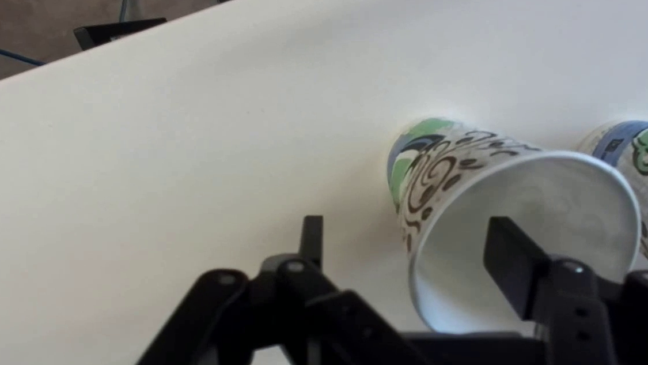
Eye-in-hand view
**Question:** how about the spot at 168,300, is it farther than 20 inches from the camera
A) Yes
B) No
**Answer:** B

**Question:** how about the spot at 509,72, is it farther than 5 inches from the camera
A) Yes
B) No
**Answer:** A

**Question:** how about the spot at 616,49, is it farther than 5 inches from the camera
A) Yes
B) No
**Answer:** A

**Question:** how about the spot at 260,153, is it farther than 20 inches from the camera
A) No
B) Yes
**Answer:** A

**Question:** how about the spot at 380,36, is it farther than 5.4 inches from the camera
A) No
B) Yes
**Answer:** B

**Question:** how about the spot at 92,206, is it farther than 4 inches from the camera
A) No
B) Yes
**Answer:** B

